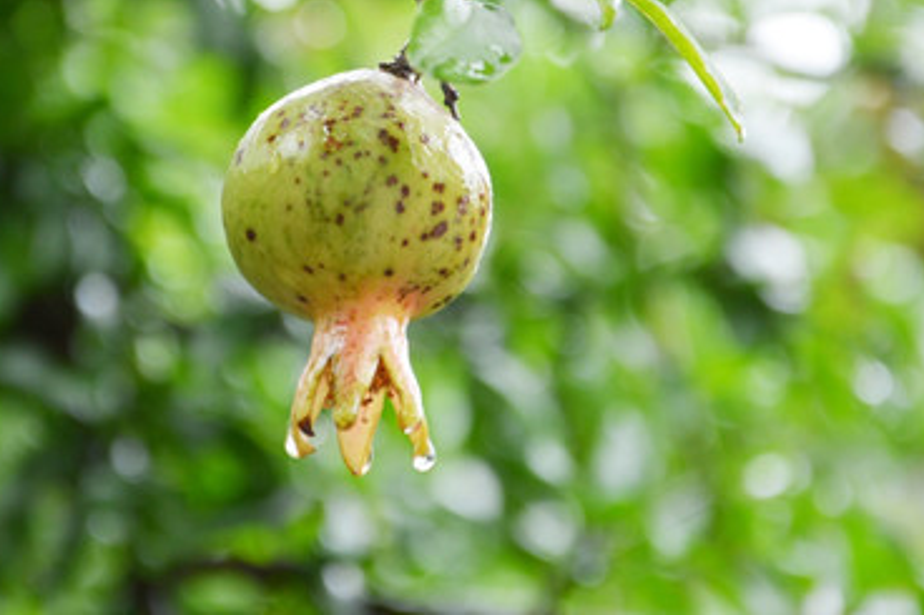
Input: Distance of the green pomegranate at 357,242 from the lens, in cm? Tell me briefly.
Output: Measured from the camera, the green pomegranate at 357,242 is 49.9 cm away.
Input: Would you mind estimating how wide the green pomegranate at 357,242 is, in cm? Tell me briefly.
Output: The true width of the green pomegranate at 357,242 is 5.4 cm.
